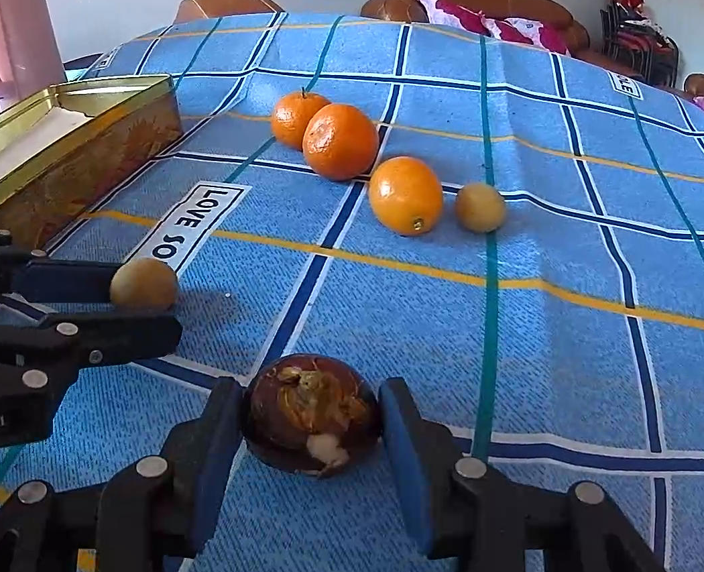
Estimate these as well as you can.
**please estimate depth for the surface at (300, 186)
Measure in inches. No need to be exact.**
about 9 inches

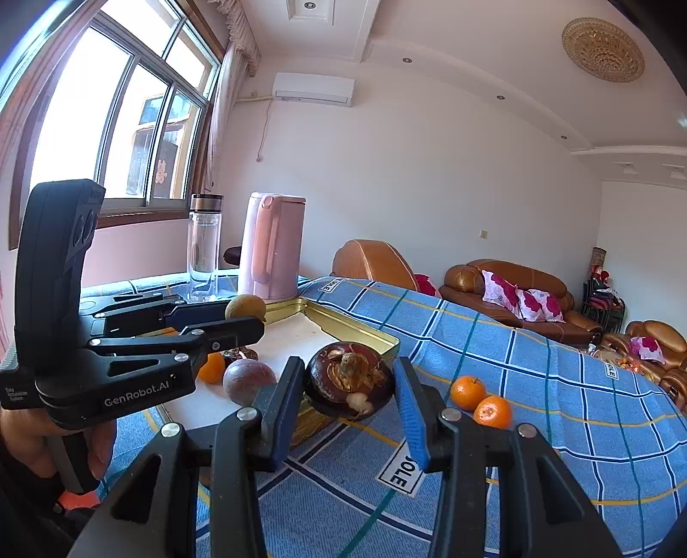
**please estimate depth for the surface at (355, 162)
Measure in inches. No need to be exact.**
about 93 inches

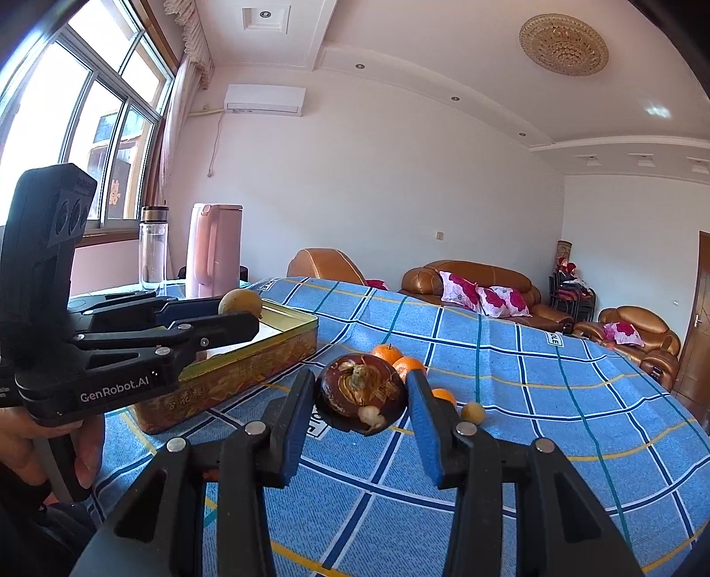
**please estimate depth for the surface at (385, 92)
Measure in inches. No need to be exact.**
about 92 inches

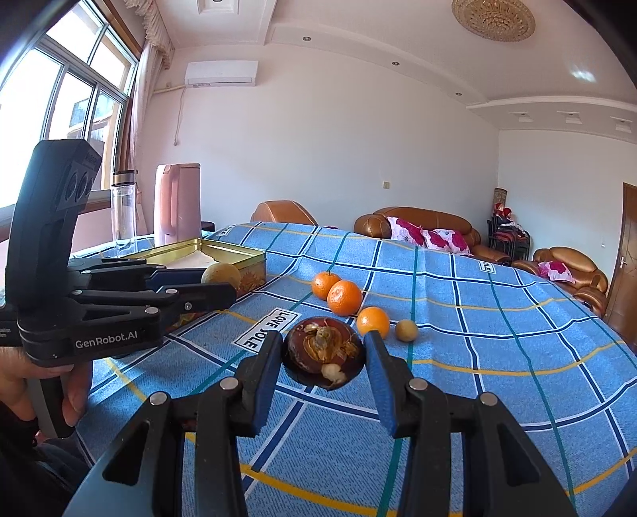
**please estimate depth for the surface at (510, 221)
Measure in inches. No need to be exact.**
about 117 inches

